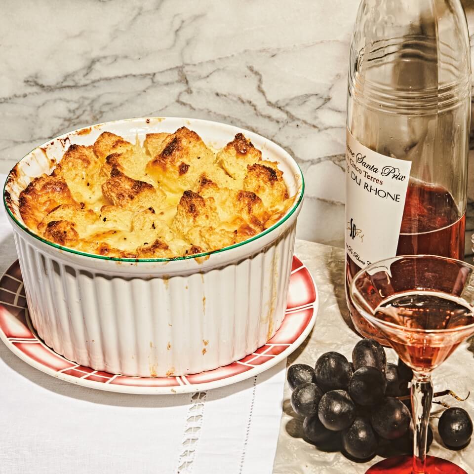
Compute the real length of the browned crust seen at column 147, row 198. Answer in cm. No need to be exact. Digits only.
19
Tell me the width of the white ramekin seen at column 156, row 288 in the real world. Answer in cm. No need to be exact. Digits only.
17
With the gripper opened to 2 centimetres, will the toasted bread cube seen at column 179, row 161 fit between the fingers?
No.
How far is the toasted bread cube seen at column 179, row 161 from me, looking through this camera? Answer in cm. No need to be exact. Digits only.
73
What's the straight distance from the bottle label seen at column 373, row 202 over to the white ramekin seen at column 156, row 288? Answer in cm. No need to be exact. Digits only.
16
